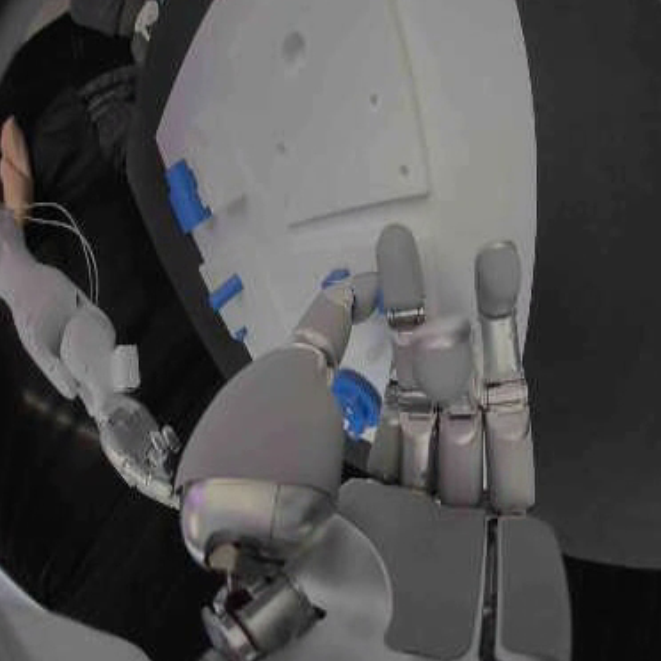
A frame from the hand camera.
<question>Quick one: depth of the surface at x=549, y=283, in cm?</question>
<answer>Close to 8.9 centimetres.</answer>
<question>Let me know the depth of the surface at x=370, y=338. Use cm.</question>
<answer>18.6 centimetres from the camera.</answer>
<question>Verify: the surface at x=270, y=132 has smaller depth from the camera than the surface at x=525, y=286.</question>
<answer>No</answer>
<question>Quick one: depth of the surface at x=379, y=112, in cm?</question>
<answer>9.6 centimetres or so.</answer>
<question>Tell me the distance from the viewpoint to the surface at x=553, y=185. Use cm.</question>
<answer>Looks like 6.9 centimetres.</answer>
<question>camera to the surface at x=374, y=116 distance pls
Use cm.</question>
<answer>Its depth is about 9.8 centimetres.</answer>
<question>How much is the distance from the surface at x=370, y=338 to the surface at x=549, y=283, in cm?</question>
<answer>Roughly 12.8 centimetres.</answer>
